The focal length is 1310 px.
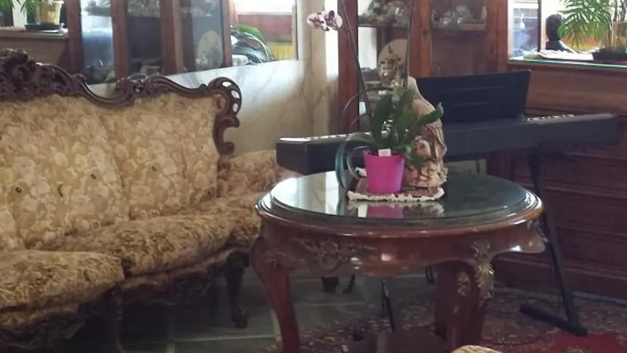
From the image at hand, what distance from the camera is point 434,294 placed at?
18.3 ft

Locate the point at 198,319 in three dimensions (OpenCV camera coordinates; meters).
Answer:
(-0.48, 0.59, 5.54)

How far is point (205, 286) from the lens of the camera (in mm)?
5266

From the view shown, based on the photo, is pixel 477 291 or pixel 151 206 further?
pixel 151 206

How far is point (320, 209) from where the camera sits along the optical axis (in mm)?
3818

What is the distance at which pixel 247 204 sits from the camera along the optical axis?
5604mm

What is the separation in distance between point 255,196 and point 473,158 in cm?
112

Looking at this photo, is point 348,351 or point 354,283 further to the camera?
point 354,283

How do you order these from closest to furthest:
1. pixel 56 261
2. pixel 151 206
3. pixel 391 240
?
pixel 391 240
pixel 56 261
pixel 151 206

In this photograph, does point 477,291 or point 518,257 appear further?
point 518,257

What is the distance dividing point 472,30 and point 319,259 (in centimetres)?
260

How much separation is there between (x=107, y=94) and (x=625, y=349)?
249cm

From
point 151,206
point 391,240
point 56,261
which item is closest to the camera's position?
point 391,240

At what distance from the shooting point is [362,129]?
4931 mm

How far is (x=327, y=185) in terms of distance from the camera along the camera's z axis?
13.8ft

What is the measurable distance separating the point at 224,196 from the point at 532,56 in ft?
5.06

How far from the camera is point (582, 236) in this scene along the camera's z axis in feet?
18.5

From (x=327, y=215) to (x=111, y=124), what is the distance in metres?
2.07

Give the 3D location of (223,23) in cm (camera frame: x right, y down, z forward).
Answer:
(-44, -76, 653)

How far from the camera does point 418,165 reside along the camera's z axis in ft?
12.8

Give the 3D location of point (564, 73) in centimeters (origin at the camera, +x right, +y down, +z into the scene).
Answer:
(111, -45, 571)

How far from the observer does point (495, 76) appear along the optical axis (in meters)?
5.05

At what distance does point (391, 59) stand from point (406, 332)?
7.88ft
